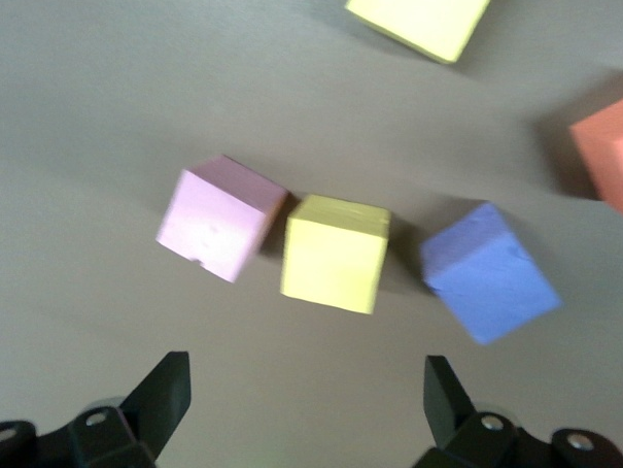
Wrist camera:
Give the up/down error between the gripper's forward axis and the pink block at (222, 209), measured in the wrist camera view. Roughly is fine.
up 6cm

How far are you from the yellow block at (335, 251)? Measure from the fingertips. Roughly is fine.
11cm

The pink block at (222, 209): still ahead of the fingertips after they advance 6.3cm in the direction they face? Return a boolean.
true

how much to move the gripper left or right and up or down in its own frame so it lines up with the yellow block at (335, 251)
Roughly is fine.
right 1cm and up 4cm

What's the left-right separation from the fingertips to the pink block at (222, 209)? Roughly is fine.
left 6cm

